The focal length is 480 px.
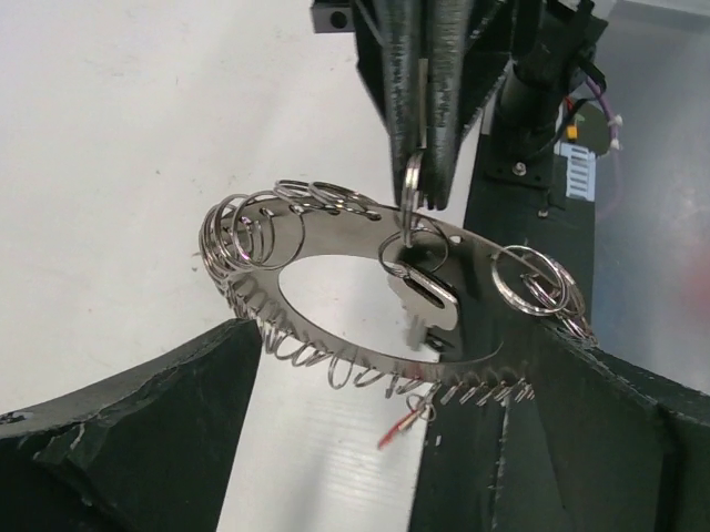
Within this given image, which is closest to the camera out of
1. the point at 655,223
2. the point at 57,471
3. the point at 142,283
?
the point at 57,471

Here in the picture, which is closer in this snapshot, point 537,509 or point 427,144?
point 427,144

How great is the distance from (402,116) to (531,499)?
0.342m

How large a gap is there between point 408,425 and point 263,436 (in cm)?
11.1

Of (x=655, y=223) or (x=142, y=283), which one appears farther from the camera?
(x=655, y=223)

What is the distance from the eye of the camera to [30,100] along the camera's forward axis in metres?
0.514

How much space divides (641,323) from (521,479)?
18.3 centimetres

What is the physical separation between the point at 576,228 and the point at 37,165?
20.42 inches

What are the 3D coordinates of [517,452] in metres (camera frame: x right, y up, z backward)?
(0.126, -0.145, -0.361)

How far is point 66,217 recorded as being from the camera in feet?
1.485

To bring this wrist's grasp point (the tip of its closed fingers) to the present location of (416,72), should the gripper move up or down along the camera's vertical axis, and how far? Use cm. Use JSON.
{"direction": "up", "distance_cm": 6.0}

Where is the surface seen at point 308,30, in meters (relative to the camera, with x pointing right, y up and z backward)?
(-0.052, 0.272, -0.562)

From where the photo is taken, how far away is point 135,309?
0.412 m

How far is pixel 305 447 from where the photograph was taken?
36.4cm

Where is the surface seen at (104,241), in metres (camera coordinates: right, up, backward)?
(-0.219, 0.022, -0.441)

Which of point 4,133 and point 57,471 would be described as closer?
point 57,471

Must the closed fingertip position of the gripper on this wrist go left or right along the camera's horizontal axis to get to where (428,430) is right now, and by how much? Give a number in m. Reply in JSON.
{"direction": "right", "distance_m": 0.047}

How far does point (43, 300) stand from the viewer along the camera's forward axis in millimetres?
416

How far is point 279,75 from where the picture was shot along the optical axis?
0.531 meters

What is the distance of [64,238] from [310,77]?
28.9 centimetres

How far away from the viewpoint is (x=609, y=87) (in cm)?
54.1

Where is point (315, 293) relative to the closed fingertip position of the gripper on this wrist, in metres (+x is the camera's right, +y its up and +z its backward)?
(-0.044, -0.003, -0.271)

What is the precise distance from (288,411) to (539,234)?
0.279 m

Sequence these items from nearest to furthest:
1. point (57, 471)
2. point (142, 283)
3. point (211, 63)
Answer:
point (57, 471), point (142, 283), point (211, 63)

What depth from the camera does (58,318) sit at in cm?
40.9

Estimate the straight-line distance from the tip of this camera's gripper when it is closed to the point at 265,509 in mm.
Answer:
260

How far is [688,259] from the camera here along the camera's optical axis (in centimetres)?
44.2
